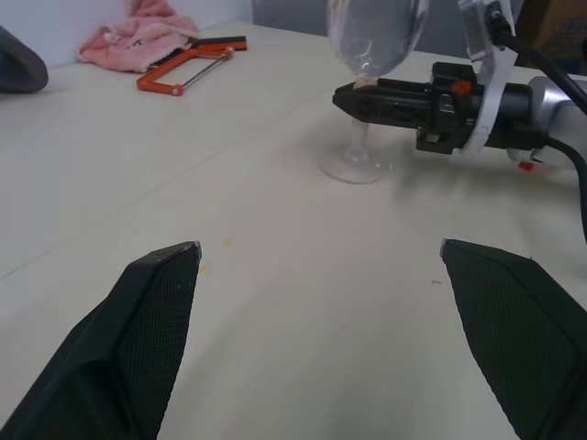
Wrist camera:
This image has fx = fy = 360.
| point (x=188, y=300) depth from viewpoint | 0.092 m. |
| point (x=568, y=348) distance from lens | 0.059 m. |
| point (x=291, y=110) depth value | 0.427 m. |
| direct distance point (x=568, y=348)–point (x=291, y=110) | 0.401 m. |
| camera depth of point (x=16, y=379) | 0.178 m. |
